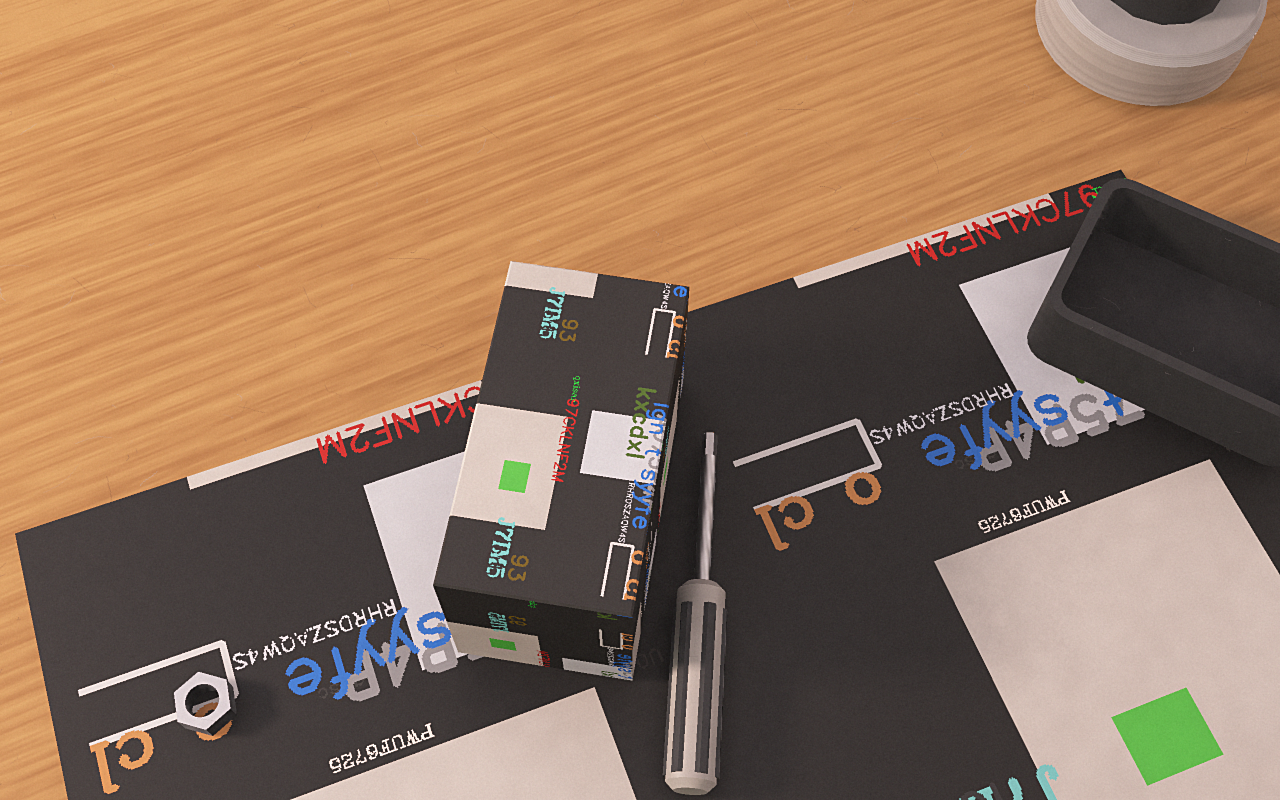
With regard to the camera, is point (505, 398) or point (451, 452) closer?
point (505, 398)

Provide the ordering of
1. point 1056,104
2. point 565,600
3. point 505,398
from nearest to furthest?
point 565,600
point 505,398
point 1056,104

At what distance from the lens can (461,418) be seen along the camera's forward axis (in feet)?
1.931

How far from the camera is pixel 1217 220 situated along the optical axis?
1.935ft

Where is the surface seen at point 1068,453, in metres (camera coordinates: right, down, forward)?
(0.174, 0.022, 0.583)

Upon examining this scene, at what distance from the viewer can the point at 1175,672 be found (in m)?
0.543

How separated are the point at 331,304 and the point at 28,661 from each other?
18.5 centimetres

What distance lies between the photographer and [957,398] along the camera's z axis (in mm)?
594

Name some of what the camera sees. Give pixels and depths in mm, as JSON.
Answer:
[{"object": "screwdriver", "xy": [697, 658], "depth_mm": 525}, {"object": "box", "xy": [565, 471], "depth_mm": 493}]

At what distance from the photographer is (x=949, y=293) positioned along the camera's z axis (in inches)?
24.25

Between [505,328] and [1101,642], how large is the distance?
25.5cm

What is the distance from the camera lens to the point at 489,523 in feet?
1.588

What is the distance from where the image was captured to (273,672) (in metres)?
0.541

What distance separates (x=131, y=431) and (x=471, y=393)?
13.9 centimetres

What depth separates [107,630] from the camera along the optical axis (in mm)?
548

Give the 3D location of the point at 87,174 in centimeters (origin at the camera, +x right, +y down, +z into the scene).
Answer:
(-24.7, -10.1, 64.2)

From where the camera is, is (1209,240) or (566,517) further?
(1209,240)

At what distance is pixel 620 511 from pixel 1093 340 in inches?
8.44
